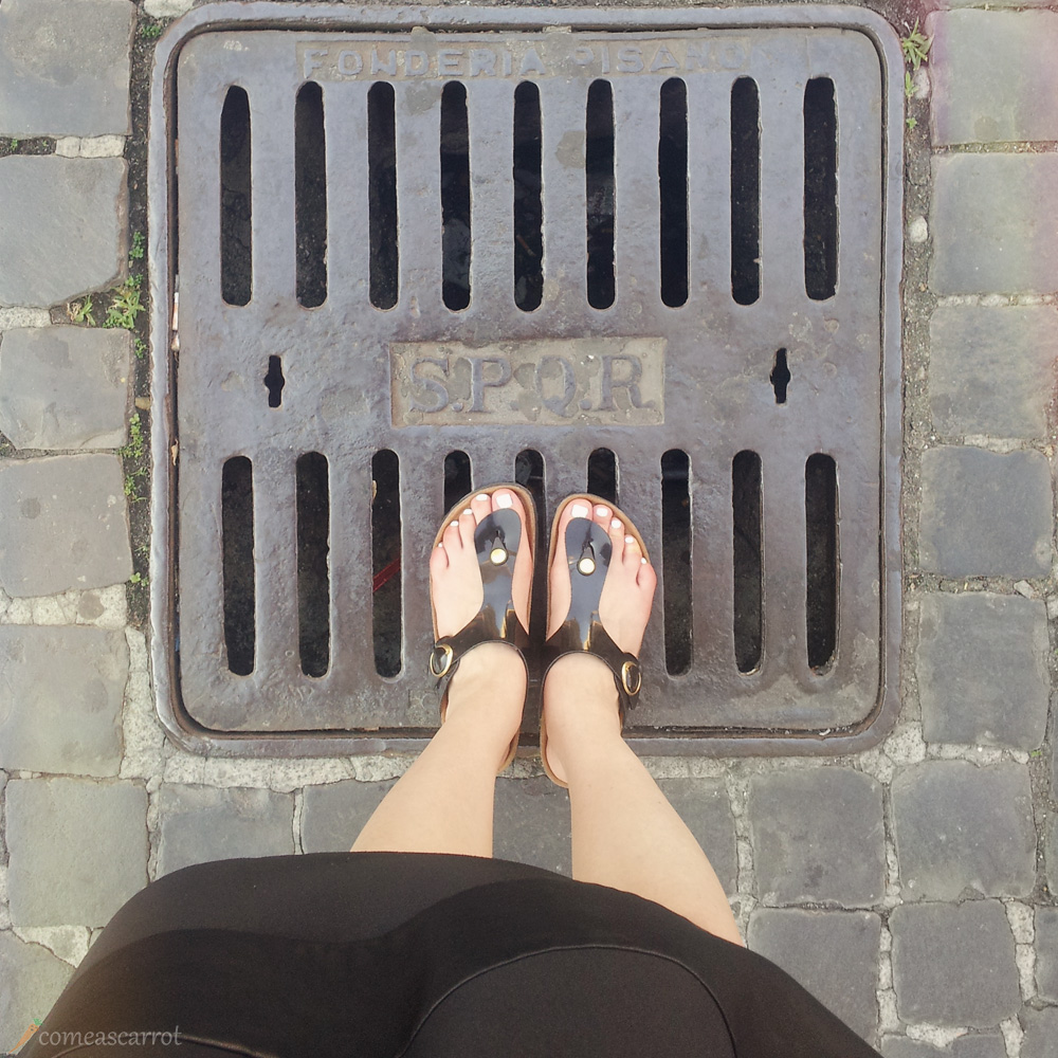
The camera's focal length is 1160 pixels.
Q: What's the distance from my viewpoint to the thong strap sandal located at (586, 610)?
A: It's about 984 mm away.
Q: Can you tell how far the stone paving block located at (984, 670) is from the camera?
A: About 969 mm from the camera.
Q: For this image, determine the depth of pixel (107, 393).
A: It's roughly 982 mm from the lens.
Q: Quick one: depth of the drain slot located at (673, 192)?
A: The drain slot located at (673, 192) sits about 1020 mm away.
